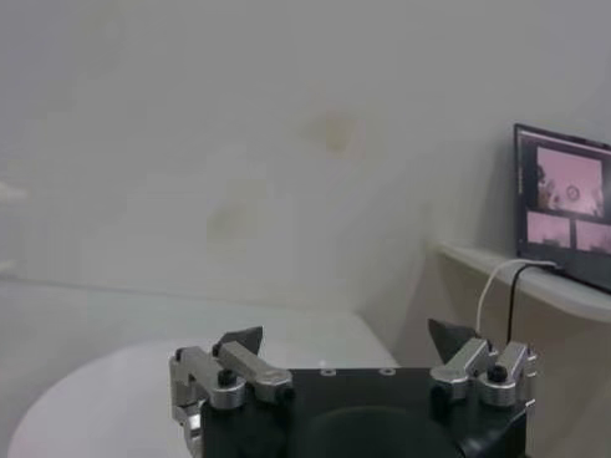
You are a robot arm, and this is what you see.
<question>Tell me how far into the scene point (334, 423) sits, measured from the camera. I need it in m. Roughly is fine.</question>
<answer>0.13 m</answer>
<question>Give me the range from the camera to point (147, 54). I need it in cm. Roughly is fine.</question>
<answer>67 cm</answer>
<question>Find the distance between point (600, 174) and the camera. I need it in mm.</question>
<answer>800 mm</answer>
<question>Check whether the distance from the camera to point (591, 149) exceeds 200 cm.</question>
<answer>no</answer>
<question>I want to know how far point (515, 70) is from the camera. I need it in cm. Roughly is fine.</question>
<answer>79 cm</answer>
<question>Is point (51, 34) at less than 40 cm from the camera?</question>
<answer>no</answer>
